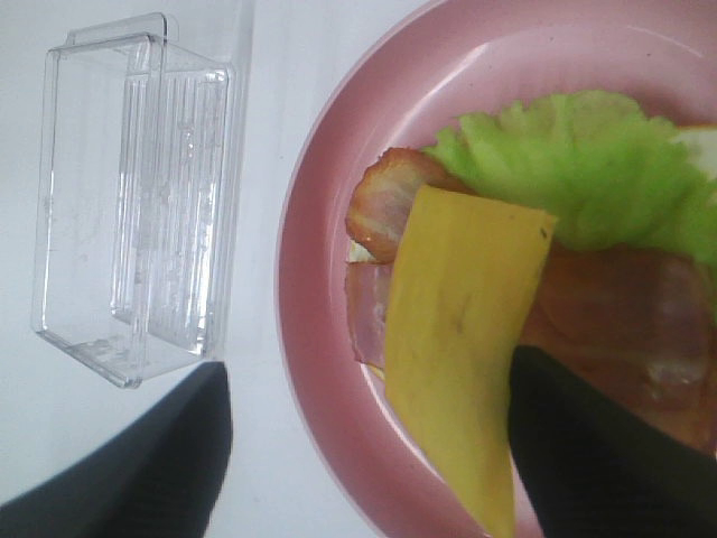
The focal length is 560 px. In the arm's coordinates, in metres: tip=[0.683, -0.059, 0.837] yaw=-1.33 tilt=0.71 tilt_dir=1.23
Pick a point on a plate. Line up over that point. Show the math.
Plate: at (462, 56)
Where the gripper would land: (519, 334)
Error right in the picture: about -0.016 m
Error up in the picture: about 0.101 m
Picture right, in the arm's axes = (cos(yaw), sin(yaw)) = (cos(-1.33), sin(-1.33)) = (0.238, -0.971)
Picture up, in the arm's axes = (-sin(yaw), cos(yaw)) = (0.971, 0.238)
Move = error right * picture right + error up * picture up = -0.016 * (0.238, -0.971) + 0.101 * (0.971, 0.238) = (0.094, 0.040) m
Target = tip + move = (0.683, -0.059) + (0.094, 0.040) = (0.777, -0.019) m
Distance to move = sqrt(0.094^2 + 0.040^2) = 0.102 m
Lined up before moving (within 0.02 m)? 0.102 >= 0.02, so no
